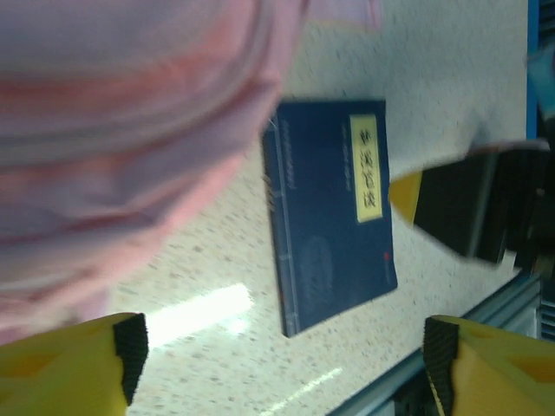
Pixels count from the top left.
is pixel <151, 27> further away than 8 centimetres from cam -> Yes
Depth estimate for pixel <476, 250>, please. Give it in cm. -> 17.6 centimetres
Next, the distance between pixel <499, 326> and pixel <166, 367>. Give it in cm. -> 50.4 centimetres
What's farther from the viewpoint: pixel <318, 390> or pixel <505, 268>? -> Pixel <505, 268>
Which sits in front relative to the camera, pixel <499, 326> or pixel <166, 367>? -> Pixel <166, 367>
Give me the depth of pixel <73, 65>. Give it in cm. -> 12.0 centimetres
